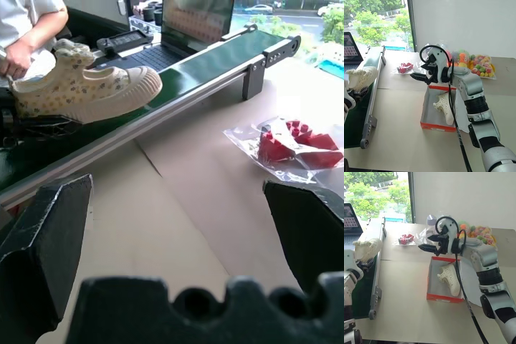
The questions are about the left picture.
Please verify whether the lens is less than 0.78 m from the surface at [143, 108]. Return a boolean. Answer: true
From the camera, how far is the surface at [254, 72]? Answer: 489 mm
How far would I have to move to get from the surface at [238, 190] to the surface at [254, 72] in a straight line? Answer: 240 mm
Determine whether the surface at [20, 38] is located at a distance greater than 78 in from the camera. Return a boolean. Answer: false
